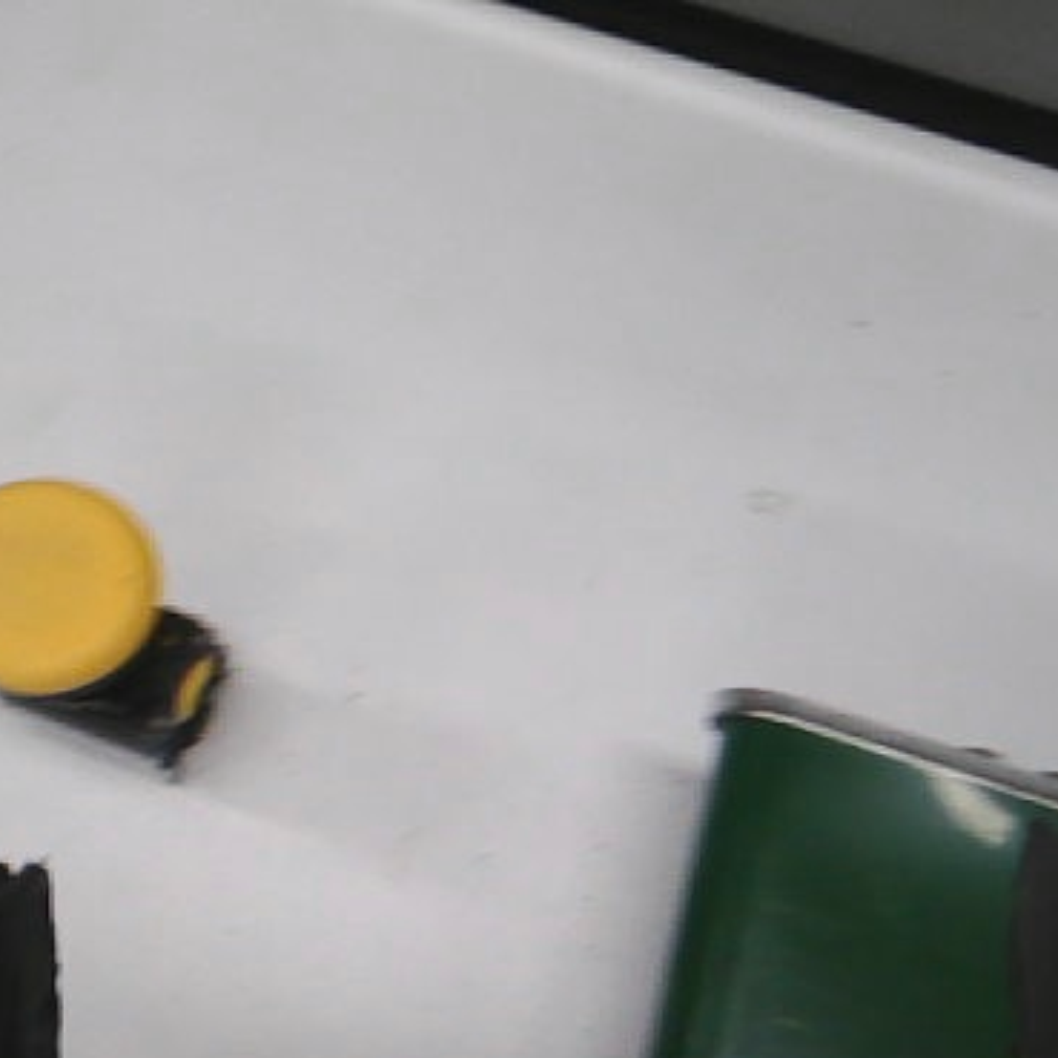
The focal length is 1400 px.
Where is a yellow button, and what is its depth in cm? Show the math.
Position in the image: (44, 572)
Endpoints: (43, 480), (43, 692)
Size in the image = 692 - 480 = 212 px
True size ≈ 3.7 cm
Depth = focal length * true size / size in the image = 1400 * 3.7 / 212 = 24.4 cm
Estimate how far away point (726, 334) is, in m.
0.341
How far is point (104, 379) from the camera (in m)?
0.328
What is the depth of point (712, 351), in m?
0.339
